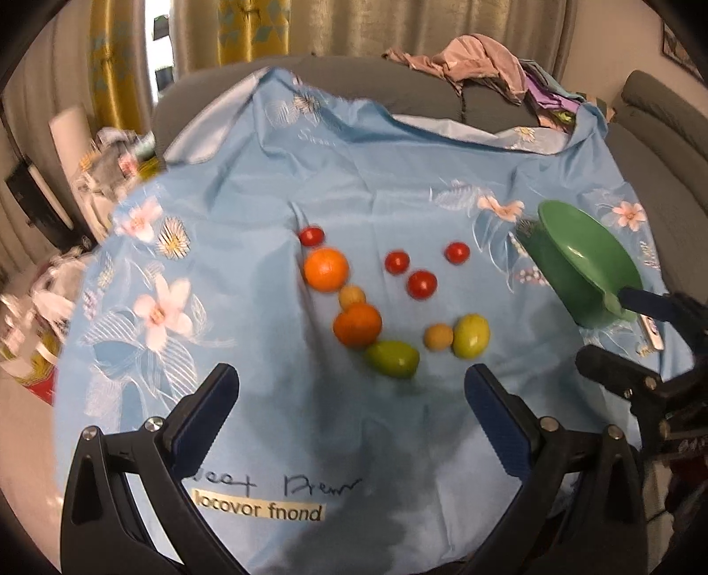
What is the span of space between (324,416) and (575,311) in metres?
0.299

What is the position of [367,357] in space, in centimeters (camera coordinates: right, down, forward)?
(1.0, 5.5, 21.6)

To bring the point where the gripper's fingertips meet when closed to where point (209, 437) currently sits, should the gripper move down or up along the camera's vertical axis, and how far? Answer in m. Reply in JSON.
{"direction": "down", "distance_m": 0.017}

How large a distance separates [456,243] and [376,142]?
373mm

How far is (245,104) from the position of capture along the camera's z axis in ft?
1.434

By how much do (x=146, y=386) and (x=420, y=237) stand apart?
0.353 m

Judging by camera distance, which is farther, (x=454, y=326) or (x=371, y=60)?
(x=371, y=60)

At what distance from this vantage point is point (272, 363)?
217mm

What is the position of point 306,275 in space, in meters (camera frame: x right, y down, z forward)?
(-0.047, -0.013, 0.259)

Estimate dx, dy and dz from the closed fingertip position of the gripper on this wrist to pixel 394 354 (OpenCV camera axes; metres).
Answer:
(0.031, 0.017, 0.077)

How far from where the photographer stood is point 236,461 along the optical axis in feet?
0.525

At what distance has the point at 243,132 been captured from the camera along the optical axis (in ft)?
1.515

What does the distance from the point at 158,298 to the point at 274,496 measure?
23.5cm

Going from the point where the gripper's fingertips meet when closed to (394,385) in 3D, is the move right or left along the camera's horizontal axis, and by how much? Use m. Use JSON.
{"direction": "right", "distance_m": 0.033}

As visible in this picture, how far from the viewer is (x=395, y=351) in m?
0.209

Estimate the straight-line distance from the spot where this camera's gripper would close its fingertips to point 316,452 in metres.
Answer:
0.088

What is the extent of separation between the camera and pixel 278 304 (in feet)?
0.799

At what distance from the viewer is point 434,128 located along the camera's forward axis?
0.540m

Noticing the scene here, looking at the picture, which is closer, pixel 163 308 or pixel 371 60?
pixel 163 308

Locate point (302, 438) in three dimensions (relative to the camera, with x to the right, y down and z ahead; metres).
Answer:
(-0.039, 0.111, 0.176)

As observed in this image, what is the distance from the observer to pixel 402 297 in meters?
0.279

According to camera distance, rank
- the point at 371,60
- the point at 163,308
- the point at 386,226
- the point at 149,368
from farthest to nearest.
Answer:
the point at 371,60, the point at 386,226, the point at 163,308, the point at 149,368

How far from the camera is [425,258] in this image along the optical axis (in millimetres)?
317

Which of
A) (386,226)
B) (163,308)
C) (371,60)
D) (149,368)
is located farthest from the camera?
(371,60)

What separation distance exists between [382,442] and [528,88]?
84.8cm

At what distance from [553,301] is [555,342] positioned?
0.169ft

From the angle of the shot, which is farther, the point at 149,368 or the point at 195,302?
the point at 195,302
